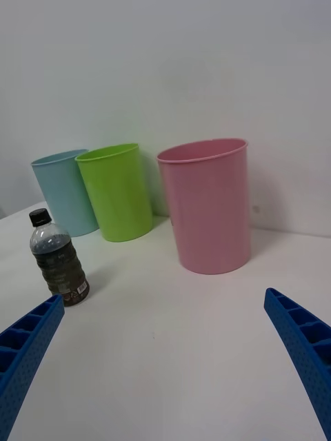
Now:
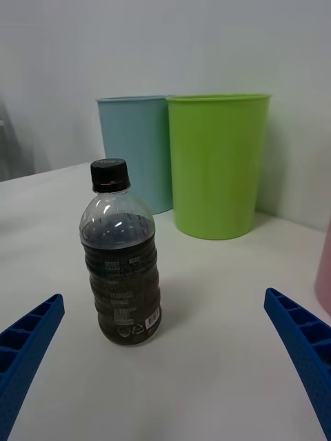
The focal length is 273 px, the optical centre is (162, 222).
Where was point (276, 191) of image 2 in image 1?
[165, 201]
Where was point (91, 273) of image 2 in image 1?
[41, 269]
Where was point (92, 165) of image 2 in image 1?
[30, 214]
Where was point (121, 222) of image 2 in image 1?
[50, 239]
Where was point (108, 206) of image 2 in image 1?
[42, 232]
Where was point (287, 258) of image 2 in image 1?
[169, 241]
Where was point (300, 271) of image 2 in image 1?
[174, 247]
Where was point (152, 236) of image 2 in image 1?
[68, 242]
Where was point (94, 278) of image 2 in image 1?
[43, 270]
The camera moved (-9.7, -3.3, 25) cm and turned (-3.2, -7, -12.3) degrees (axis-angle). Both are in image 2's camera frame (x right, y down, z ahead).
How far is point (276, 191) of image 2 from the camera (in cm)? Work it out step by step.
Same point in image 1: (165, 201)
Lens distortion: small
Corrected for the turn = (165, 201) rotated by (3.2, 7, 12.3) degrees = (205, 190)
Shift in x = 205 − 276 = -71 px
Pixels from centre = 205 − 162 = 43 px
Depth = (focal length × move right − pixels from centre × move ahead) ÷ shift = (273 × (-9.7) − 43 × 25) ÷ (-71) = (-2648.1 − 1075) ÷ (-71) = -3723.1 ÷ (-71) = 52.4 cm
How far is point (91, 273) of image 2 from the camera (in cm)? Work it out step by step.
Same point in image 1: (41, 269)
Lens distortion: small
Corrected for the turn = (41, 269) rotated by (3.2, 7, 12.3) degrees = (74, 230)
Shift in y = 230 − 273 = -43 px
Pixels from centre = 230 − 222 = 8 px
Depth = (focal length × move down − pixels from centre × move ahead) ÷ shift = (273 × (-3.3) − 8 × 25) ÷ (-43) = (-900.9 − 200) ÷ (-43) = -1100.9 ÷ (-43) = 25.6 cm
